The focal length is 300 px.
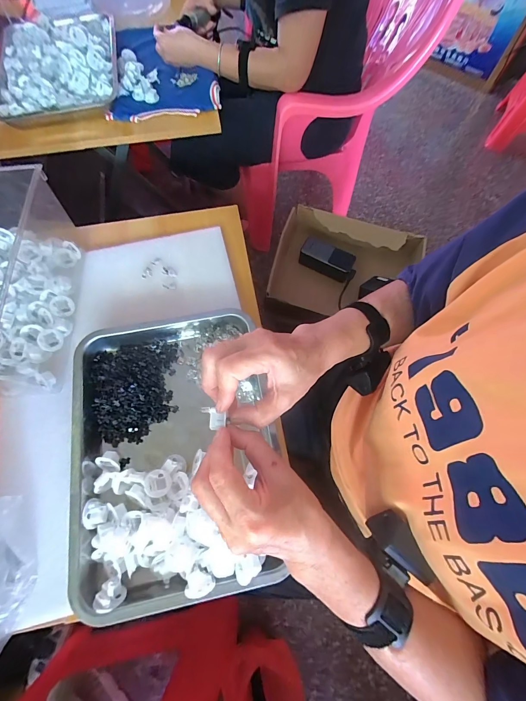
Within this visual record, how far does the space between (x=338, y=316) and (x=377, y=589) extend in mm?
274

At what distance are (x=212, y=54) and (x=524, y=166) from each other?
146.7 centimetres

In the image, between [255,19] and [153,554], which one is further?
[255,19]

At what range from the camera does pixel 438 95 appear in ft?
4.818

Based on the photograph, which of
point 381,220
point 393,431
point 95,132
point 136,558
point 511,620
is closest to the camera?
point 511,620

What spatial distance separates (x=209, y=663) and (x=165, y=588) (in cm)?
49.1

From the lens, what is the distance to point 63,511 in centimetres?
41.5

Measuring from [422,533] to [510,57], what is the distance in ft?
7.537

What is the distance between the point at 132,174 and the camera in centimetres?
125.7

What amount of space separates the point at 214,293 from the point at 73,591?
17.54 inches

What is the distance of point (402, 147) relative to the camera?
1397mm

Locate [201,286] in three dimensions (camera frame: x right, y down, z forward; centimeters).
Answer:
(-11.0, -11.4, 54.5)

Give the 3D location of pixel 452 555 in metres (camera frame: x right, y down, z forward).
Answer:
(0.149, 0.160, 0.239)

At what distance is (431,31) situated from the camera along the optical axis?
2.440ft

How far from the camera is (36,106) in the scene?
2.185 feet

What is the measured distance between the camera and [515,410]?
209 millimetres

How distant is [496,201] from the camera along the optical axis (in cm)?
128.8

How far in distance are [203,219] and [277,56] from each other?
415 mm

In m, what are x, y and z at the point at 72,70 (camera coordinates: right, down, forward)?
(-0.421, -0.620, 0.674)

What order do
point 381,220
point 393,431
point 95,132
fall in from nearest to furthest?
point 393,431
point 95,132
point 381,220

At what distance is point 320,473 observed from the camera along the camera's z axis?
0.573 meters

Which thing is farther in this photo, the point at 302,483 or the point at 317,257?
the point at 317,257

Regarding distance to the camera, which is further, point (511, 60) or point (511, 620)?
point (511, 60)
